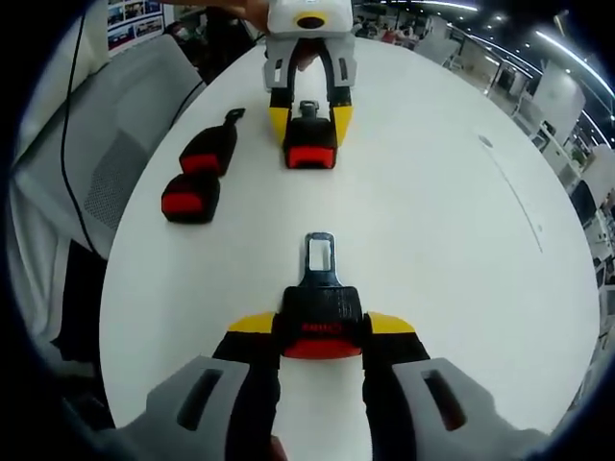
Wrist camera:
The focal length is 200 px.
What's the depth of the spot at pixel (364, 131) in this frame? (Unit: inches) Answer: 10.1 inches.
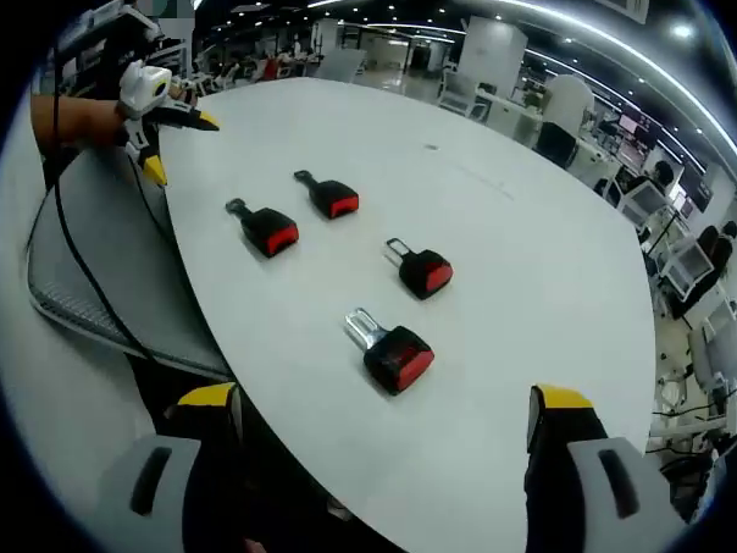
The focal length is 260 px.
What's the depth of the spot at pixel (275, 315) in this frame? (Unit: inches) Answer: 10.3 inches.
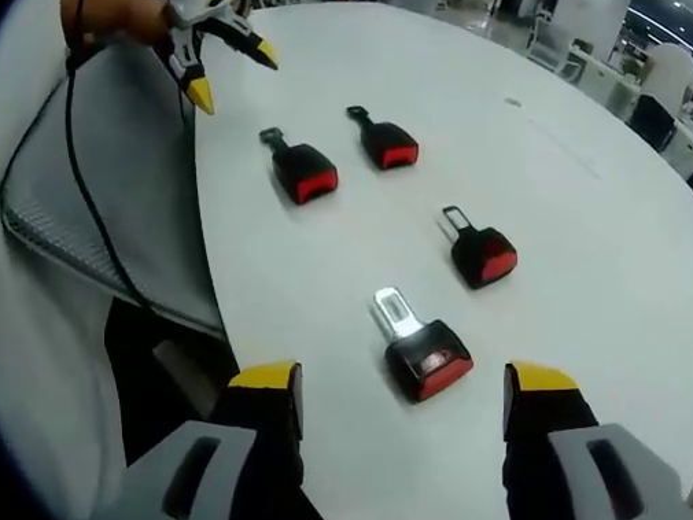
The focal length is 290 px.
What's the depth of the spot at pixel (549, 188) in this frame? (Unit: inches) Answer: 13.7 inches.
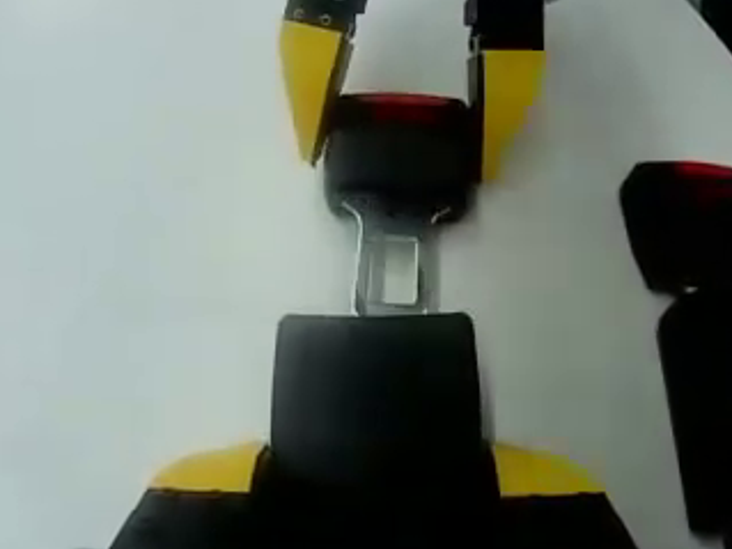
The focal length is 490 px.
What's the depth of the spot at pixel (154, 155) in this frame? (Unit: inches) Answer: 7.5 inches.
